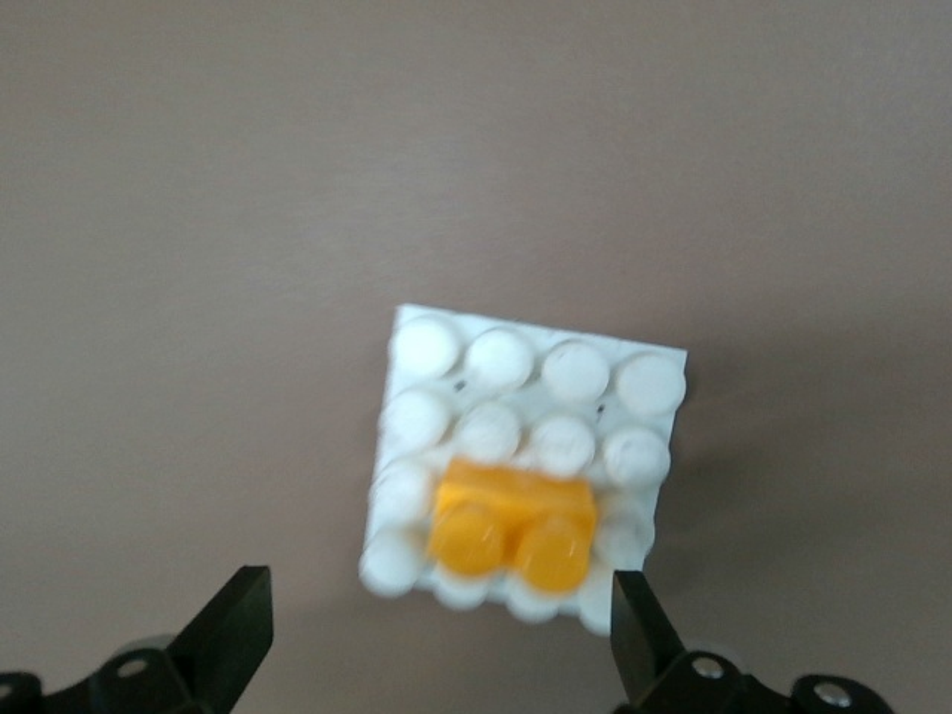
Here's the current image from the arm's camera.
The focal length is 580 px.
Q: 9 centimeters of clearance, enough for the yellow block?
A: yes
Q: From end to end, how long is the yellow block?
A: 5.9 centimeters
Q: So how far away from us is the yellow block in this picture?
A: 21.8 centimeters
